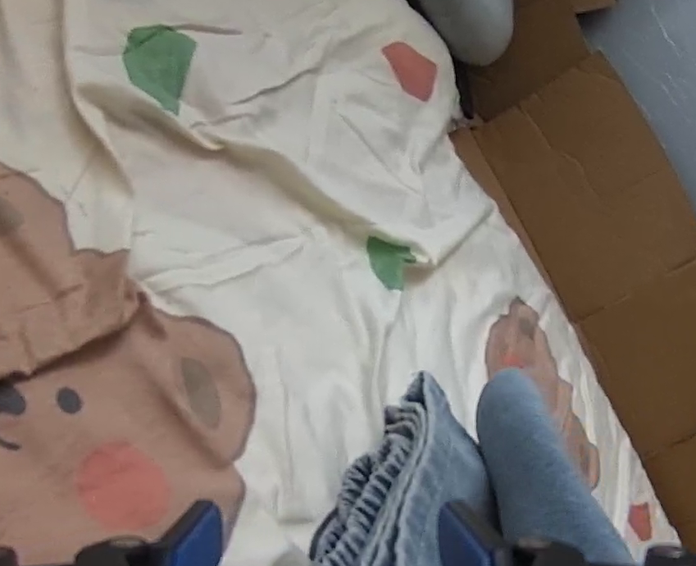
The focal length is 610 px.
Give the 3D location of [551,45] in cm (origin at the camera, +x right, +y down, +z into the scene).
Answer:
(24.7, -29.6, 66.8)

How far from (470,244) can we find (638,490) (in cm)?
35.1

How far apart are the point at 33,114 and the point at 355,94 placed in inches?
10.26

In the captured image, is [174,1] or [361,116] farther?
[361,116]

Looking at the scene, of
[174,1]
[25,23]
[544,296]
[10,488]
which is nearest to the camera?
[10,488]

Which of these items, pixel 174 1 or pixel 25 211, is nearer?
pixel 25 211

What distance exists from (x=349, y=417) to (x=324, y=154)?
179 mm

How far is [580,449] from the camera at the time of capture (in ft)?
1.673

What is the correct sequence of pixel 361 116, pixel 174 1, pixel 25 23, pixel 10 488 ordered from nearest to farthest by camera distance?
pixel 10 488 < pixel 25 23 < pixel 174 1 < pixel 361 116

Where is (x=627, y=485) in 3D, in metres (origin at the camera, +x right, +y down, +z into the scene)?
(0.300, 0.206, 0.564)

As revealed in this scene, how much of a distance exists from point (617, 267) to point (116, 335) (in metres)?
0.617

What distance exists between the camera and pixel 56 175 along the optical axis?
23.3 centimetres

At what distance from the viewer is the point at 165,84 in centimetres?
30.0

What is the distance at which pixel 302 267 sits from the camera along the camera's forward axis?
33.3cm

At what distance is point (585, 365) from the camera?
0.619m

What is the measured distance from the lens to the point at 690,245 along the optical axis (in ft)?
2.036

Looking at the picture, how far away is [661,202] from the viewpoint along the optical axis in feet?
2.083

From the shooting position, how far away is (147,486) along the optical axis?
0.200m

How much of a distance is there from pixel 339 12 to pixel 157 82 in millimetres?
209

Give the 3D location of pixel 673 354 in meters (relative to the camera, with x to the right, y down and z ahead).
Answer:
(0.389, 0.075, 0.639)

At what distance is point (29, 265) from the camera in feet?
0.674

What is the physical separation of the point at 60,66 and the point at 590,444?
53.3 cm

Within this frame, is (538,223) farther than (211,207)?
Yes
